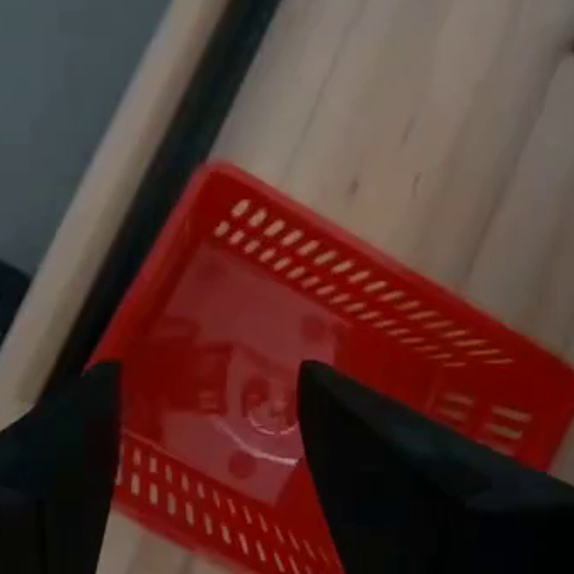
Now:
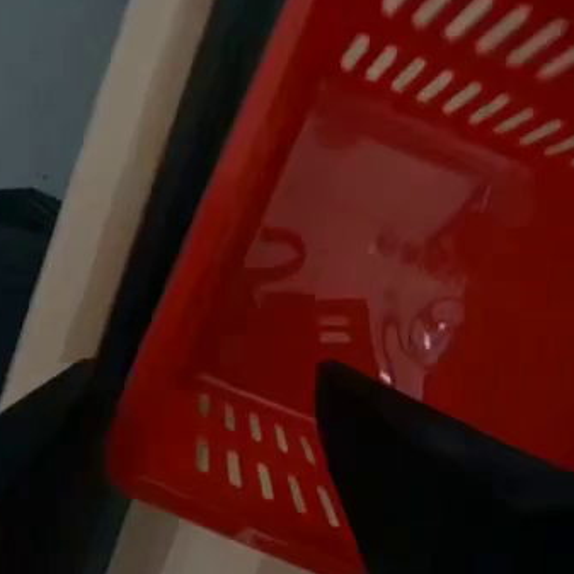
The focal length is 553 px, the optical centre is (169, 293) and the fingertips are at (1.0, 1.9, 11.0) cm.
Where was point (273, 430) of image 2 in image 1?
[164, 466]
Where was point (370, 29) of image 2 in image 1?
[228, 220]
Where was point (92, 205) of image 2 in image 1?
[55, 283]
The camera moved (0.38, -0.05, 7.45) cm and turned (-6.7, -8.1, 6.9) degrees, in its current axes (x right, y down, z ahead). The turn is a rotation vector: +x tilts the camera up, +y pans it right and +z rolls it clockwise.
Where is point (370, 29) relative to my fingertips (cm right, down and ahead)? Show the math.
In image 1: (228, 220)
Lens distortion: small
Corrected for the turn = (228, 220) rotated by (6.7, 8.1, -6.9) degrees = (297, 138)
Shift in y = 138 - 29 = 109 px
Pixels from centre = 138 - 293 = -155 px
Depth = (focal length × move down - pixels from centre × move ahead) / shift = (553 × (-0.05) - (-155) × 7.45) / 109 = (-27.65 - (-1154.75)) / 109 = 1127.1 / 109 = 10.3 cm
Right of the camera = (x - centre x) × depth / focal length = (370 - 169) × 10.3 / 553 = 3.7 cm
Down from the camera = (y - centre y) × depth / focal length = (29 - 293) × 10.3 / 553 = -4.9 cm
From the fingertips = (right, down, depth) - fingertips = (3.7, -4.9, 10.3) - (1.0, 1.9, 11.0) = (2.7, -6.8, -0.7) cm
Between the fingers? no
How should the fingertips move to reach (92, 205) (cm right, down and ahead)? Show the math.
In image 1: (55, 283)
Lens distortion: small
Corrected for the turn = (55, 283) rotated by (6.7, 8.1, -6.9) degrees = (130, 228)
Shift in x = 130 - 92 = 38 px
Pixels from centre = 130 - 169 = -39 px
Depth = (focal length × move right - pixels from centre × move ahead) / shift = (553 × 0.38 - (-39) × 7.45) / 38 = (210.14 - (-290.55)) / 38 = 500.69 / 38 = 13.2 cm
Right of the camera = (x - centre x) × depth / focal length = (92 - 169) × 13.2 / 553 = -1.8 cm
Down from the camera = (y - centre y) × depth / focal length = (205 - 293) × 13.2 / 553 = -2.1 cm
From the fingertips = (right, down, depth) - fingertips = (-1.8, -2.1, 13.2) - (1.0, 1.9, 11.0) = (-2.8, -4.0, 2.2) cm
Between the fingers? no
